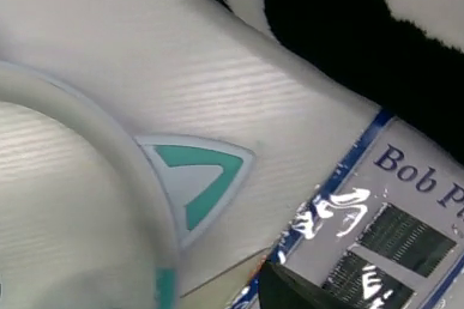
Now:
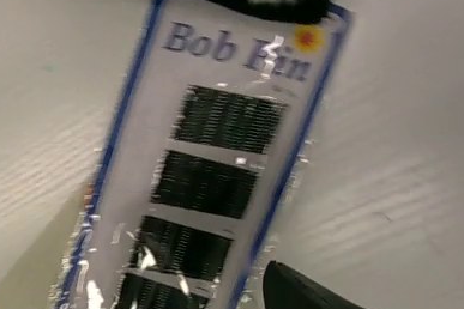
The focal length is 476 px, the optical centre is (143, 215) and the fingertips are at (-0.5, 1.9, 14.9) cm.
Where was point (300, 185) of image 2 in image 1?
out of view
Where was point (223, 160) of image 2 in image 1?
[390, 272]
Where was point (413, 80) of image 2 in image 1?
out of view
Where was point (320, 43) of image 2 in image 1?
out of view
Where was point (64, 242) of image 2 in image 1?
[218, 306]
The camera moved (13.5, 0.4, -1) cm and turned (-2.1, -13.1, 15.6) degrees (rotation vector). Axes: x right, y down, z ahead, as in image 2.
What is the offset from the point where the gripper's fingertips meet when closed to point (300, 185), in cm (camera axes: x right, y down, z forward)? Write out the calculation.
Match in image 1: out of view, so can't triangulate
Depth ≈ 20.1 cm
Right of the camera = (x - centre x) · depth / focal length = (300 - 143) · 20.1 / 476 = 6.6 cm
Down from the camera = (y - centre y) · depth / focal length = (185 - 215) · 20.1 / 476 = -1.3 cm
Offset = (right, down, depth) - fingertips = (6.6, -1.3, 20.1) - (-0.5, 1.9, 14.9) = (7.1, -3.2, 5.2) cm
Would closing now pinch that exact spot? no
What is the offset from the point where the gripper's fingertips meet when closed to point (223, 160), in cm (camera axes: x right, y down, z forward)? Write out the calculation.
Match in image 1: (390, 272)
Lens distortion: small
Without the rotation = (390, 272) rotated by (2.1, 13.1, -15.6) degrees = (554, 166)
Parallax in x = 554 - 223 = 331 px
Pixels from centre = 554 - 143 = 411 px
Depth = (focal length · move right - pixels from centre · move ahead) / parallax = (476 · 13.5 - 411 · (-1)) / 331 = (6426 - (-411)) / 331 = 6837 / 331 = 20.7 cm
Right of the camera = (x - centre x) · depth / focal length = (223 - 143) · 20.7 / 476 = 3.5 cm
Down from the camera = (y - centre y) · depth / focal length = (160 - 215) · 20.7 / 476 = -2.4 cm
Offset = (right, down, depth) - fingertips = (3.5, -2.4, 20.7) - (-0.5, 1.9, 14.9) = (4.0, -4.3, 5.8) cm
Would closing now pinch that exact spot? no
